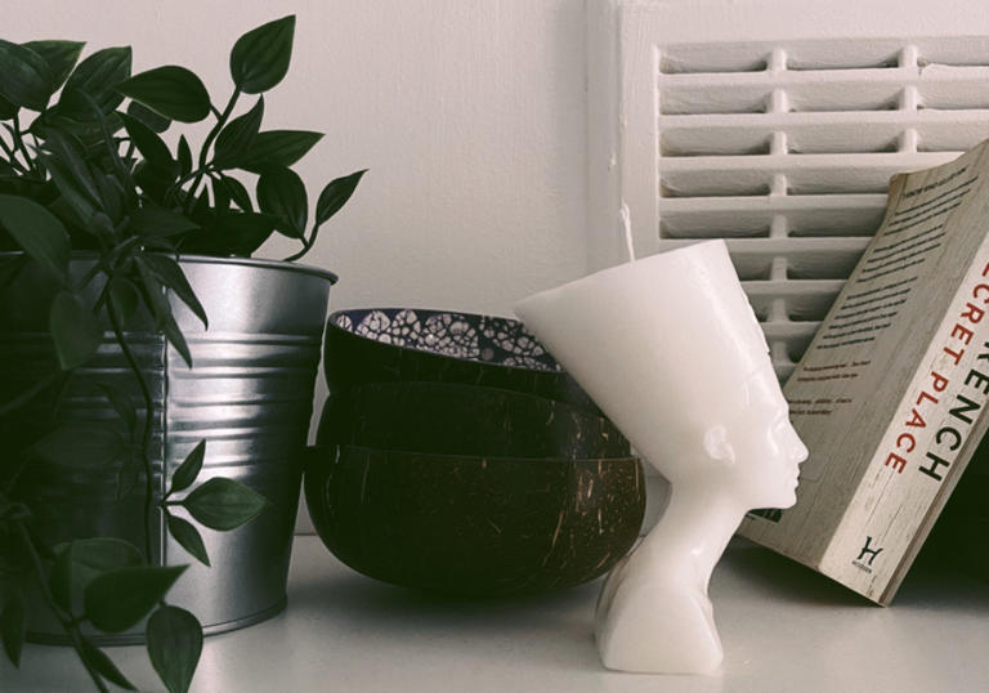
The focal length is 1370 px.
Prompt: Is the egyptian head figurine bigger than the dark brown bowl near (473, 518), or the other way around?
Response: the egyptian head figurine

Prompt: What's the depth of the egyptian head figurine in this frame? No need to be exact. Write numbers in words.
Response: five hundred seven millimetres

Prompt: Please estimate how far the egyptian head figurine near (681, 427) lies from the dark brown bowl near (473, 518). No need to be exact. Write numbers in words.
Response: ninety-one millimetres

